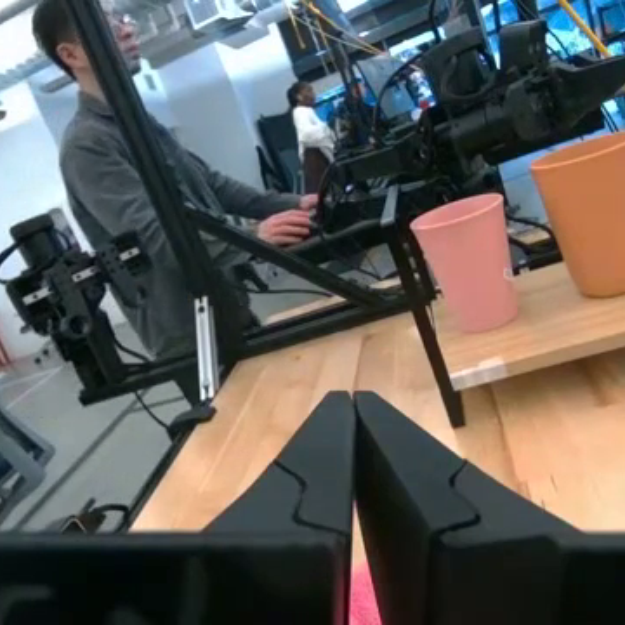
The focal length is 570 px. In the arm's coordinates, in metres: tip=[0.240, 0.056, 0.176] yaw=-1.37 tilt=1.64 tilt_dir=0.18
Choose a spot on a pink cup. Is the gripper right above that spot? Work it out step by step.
Pink cup: pixel (460, 228)
Where the gripper would land: below the image
Gap right in the image ≈ 0.105 m
Gap up in the image ≈ 0.369 m
Image right, in the arm's axes = (cos(yaw), sin(yaw)) = (cos(-1.37), sin(-1.37)) = (0.199, -0.980)
Image up, in the arm's axes = (-sin(yaw), cos(yaw)) = (0.980, 0.199)
Move = gap right * image right + gap up * image up = 0.105 * (0.199, -0.980) + 0.369 * (0.980, 0.199) = (0.383, -0.029) m
Goal = tip + move = (0.240, 0.056) + (0.383, -0.029) = (0.623, 0.027) m
Length of the move = sqrt(0.383^2 + (-0.029)^2) = 0.384 m
Lined up (within 0.02 m)? 0.384 >= 0.02, so no
